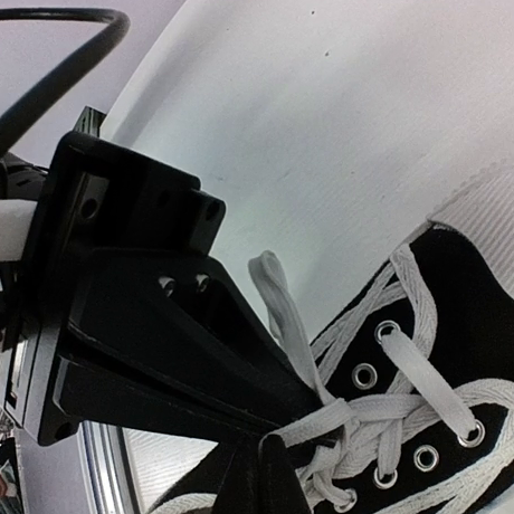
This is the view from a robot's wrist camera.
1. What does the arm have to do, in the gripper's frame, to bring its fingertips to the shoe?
The move is 5.7 centimetres to the right, 1.8 centimetres up and 0.9 centimetres forward.
